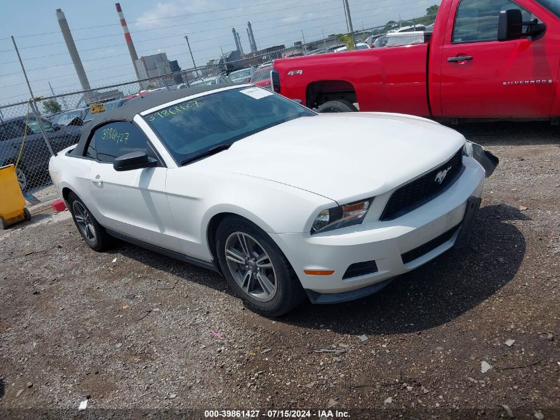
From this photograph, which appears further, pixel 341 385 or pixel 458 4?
pixel 458 4

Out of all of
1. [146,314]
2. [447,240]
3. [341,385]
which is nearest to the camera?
[341,385]

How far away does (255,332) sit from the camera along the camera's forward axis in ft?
11.0

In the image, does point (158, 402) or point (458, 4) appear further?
point (458, 4)

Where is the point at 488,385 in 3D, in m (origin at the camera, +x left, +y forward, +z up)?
(-1.06, 2.43, -0.89)

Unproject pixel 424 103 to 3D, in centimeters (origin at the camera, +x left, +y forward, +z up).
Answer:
(-198, 658, 147)

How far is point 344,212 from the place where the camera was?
2.86 m

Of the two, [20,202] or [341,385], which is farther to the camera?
[20,202]

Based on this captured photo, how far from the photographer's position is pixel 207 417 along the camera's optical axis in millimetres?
2686

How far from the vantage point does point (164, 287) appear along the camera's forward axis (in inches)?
171

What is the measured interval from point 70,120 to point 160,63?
54.0 metres

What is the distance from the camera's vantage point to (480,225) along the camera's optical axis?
13.6 feet

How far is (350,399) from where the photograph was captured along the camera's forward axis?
101 inches

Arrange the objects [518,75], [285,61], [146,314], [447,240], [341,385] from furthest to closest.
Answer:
[285,61] → [518,75] → [146,314] → [447,240] → [341,385]

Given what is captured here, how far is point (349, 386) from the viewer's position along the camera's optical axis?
2.65m

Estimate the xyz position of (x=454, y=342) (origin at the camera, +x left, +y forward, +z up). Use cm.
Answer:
(-102, 280, -77)

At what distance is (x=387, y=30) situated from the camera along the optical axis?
19325 millimetres

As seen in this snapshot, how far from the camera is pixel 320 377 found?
2777 mm

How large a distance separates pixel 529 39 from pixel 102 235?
5.36 m

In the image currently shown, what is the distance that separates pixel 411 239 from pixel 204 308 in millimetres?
1780

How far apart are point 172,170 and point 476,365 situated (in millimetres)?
2463

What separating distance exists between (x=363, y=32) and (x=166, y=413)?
1710 cm

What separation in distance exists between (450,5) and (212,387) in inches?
219
